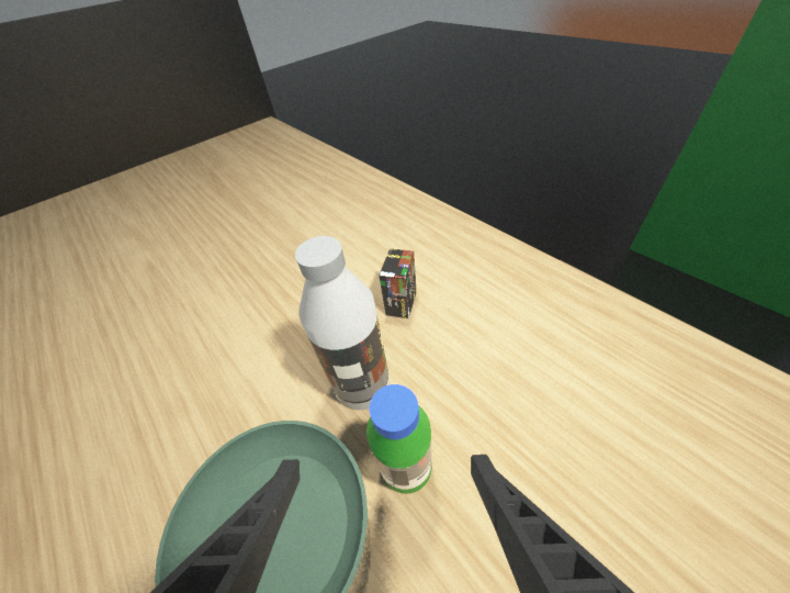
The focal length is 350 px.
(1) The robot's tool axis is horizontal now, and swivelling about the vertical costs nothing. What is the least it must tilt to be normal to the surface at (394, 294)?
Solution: 0 deg.
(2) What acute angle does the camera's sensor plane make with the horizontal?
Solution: 42 deg.
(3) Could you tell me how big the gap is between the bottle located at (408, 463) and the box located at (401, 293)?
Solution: 13.5 centimetres.
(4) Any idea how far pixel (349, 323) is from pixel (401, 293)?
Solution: 13.7 centimetres.
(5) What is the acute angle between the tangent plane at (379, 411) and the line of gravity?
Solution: 90 deg.
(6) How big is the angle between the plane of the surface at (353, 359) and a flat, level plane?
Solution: 90 deg.
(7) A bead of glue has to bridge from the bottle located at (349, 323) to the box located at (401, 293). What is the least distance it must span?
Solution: 6.0 centimetres.
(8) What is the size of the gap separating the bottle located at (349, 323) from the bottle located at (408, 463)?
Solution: 3.9 centimetres.
